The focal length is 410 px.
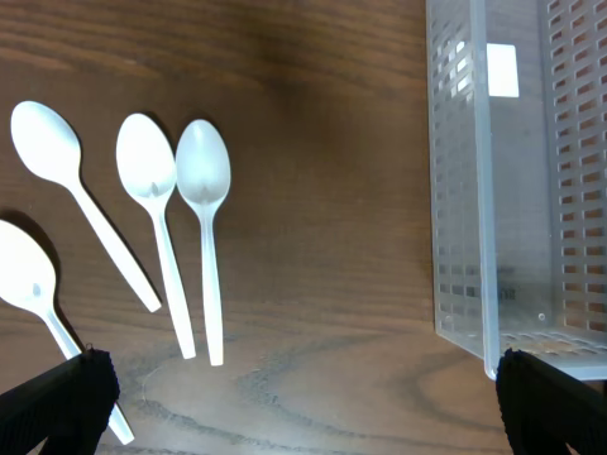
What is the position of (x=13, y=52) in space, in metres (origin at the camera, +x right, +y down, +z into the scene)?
(-0.200, -0.121, 0.282)

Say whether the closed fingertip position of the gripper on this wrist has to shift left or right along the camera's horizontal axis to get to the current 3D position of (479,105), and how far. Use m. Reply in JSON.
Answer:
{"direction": "right", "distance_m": 0.103}

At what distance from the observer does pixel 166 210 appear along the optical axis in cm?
28.9

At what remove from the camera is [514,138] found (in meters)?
0.34

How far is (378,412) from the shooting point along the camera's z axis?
11.84 inches

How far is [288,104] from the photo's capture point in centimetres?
31.0

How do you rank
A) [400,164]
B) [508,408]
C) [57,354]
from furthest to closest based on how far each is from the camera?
[400,164] → [57,354] → [508,408]

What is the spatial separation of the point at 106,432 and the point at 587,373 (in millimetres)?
298

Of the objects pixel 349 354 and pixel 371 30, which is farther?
pixel 371 30

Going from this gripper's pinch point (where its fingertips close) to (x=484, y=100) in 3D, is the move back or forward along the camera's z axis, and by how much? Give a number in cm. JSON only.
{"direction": "forward", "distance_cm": 14.3}

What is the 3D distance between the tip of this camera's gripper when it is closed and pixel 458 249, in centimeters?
20.2

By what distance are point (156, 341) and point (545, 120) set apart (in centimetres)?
35.0

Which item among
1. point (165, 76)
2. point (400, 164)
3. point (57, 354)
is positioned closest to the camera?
point (57, 354)

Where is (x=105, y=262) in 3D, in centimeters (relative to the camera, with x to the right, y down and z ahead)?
(-13.5, 2.4, 28.0)

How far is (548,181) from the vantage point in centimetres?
33.6

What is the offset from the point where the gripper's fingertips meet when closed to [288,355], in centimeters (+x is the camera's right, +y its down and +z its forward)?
(-1.0, 5.8, 19.9)

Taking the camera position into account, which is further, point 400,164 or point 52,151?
point 400,164

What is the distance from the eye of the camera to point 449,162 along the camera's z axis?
0.930ft

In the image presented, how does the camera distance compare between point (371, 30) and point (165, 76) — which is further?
point (371, 30)

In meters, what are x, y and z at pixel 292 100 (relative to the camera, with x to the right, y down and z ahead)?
(-0.008, -0.096, 0.311)

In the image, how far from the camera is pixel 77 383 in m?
0.08

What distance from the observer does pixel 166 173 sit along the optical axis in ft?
0.94

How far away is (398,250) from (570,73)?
193 mm

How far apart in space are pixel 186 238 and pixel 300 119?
0.398 feet

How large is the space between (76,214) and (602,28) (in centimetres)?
39.2

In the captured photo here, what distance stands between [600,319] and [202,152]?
303mm

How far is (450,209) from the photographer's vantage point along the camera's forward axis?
0.923 feet
